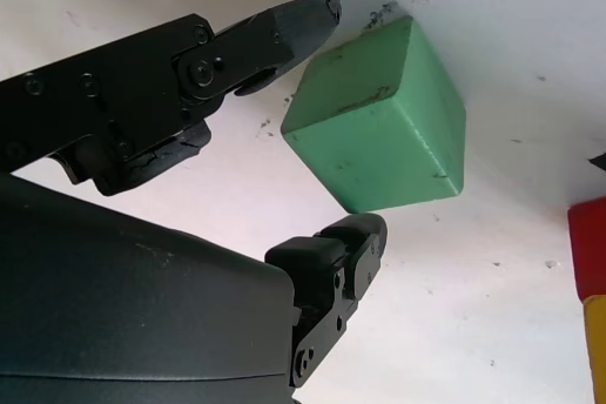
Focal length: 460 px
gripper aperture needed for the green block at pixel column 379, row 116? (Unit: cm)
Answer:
6.7 centimeters
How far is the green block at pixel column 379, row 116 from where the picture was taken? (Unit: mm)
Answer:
146 millimeters
